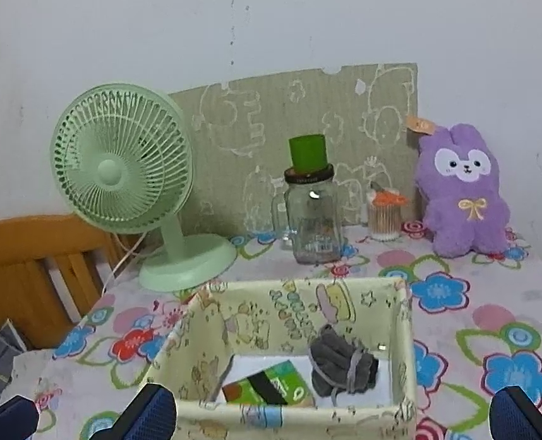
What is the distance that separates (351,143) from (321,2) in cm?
25.1

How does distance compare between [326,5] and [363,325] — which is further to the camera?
[326,5]

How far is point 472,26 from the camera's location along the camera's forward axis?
1.738ft

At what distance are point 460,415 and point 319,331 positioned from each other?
0.501 ft

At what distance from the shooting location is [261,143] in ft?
2.216

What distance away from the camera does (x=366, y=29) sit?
57.1 centimetres

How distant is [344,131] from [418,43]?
0.200m

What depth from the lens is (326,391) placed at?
32.0 cm

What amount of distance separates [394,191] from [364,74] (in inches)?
8.41

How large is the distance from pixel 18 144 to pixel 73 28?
0.288 meters

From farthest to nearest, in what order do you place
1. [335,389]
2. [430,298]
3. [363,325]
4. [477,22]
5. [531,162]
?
[531,162] → [477,22] → [430,298] → [363,325] → [335,389]

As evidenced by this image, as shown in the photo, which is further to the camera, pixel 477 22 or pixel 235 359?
pixel 477 22

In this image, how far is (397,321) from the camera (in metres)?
0.285

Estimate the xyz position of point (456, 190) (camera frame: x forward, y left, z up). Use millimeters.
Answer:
(523, -268, 49)

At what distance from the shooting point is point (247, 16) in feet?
1.945

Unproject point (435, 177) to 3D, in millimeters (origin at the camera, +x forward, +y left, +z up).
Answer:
(549, -245, 70)

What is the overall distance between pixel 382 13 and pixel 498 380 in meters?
0.557

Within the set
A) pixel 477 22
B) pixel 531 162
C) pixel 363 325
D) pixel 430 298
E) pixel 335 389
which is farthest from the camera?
pixel 531 162

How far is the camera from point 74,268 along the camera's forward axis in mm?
803

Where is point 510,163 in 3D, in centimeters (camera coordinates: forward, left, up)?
(60.3, -42.4, 11.6)

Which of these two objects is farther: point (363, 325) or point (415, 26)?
point (415, 26)

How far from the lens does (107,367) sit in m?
0.436

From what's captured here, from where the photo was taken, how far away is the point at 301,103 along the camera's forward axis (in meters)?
0.638
